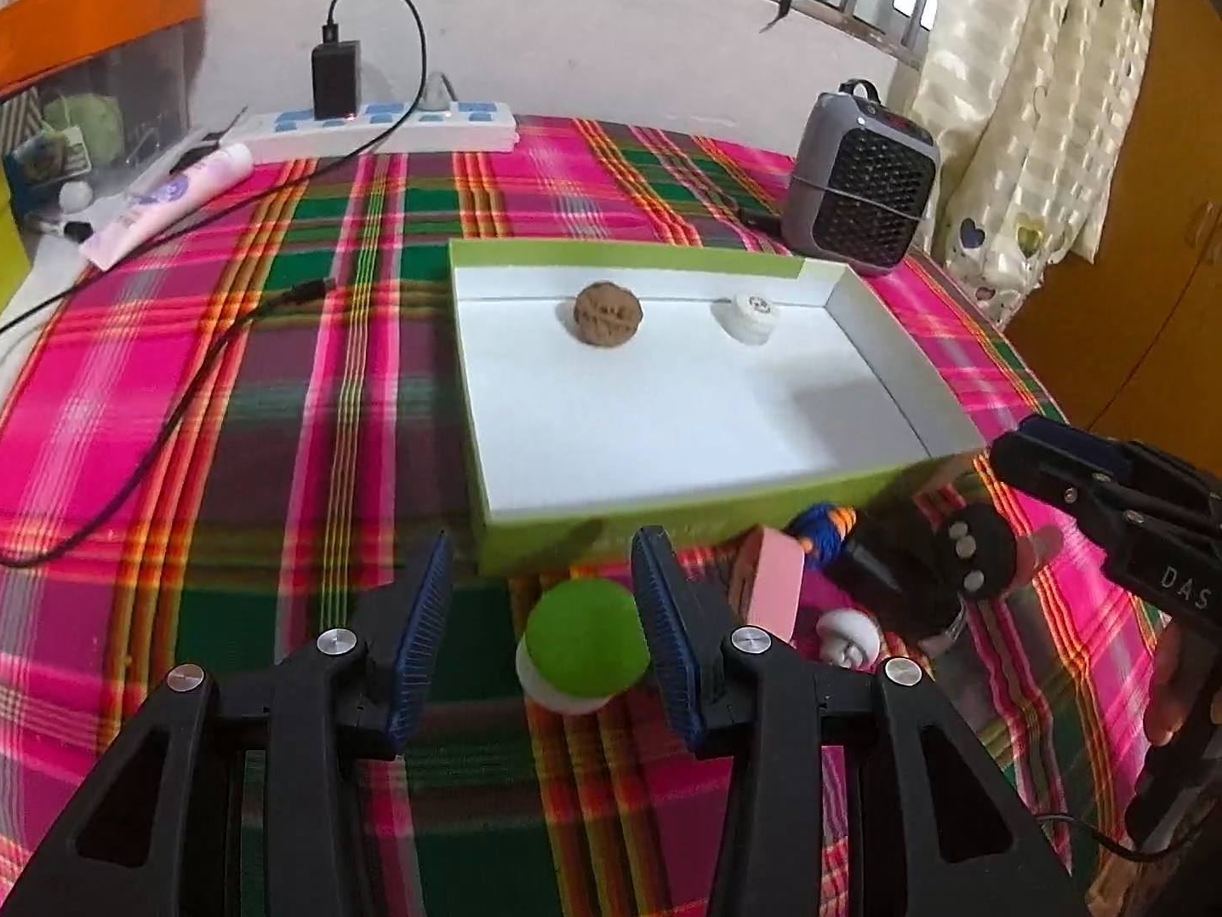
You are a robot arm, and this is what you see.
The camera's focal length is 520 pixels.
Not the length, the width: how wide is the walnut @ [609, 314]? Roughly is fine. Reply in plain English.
I'd put it at 3 centimeters.
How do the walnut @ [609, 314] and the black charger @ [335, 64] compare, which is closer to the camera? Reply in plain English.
It looks like the walnut is nearer.
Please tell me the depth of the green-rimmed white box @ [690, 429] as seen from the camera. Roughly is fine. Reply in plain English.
The camera is 22 centimeters from the green-rimmed white box @ [690, 429].
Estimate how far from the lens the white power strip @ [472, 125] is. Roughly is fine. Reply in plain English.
Roughly 38 centimeters from the viewpoint.
